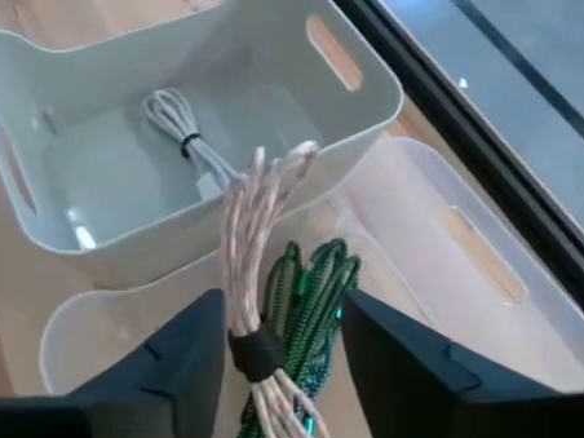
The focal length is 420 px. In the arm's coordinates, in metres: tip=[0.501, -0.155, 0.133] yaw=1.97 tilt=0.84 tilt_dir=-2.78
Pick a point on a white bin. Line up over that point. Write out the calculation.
White bin: at (283, 88)
Going straight down, the gripper lands at: (268, 360)
Offset right in the picture: about 0.019 m
Offset up in the picture: about 0.206 m
Picture right, in the arm's axes = (cos(yaw), sin(yaw)) = (cos(1.97), sin(1.97)) = (-0.389, 0.921)
Picture up, in the arm's axes = (-sin(yaw), cos(yaw)) = (-0.921, -0.389)
Move = offset right * picture right + offset up * picture up = 0.019 * (-0.389, 0.921) + 0.206 * (-0.921, -0.389) = (-0.197, -0.063) m
Target = tip + move = (0.501, -0.155) + (-0.197, -0.063) = (0.304, -0.218) m
Distance to move = sqrt((-0.197)^2 + (-0.063)^2) = 0.207 m
Already lined up (within 0.02 m)? 0.207 >= 0.02, so no
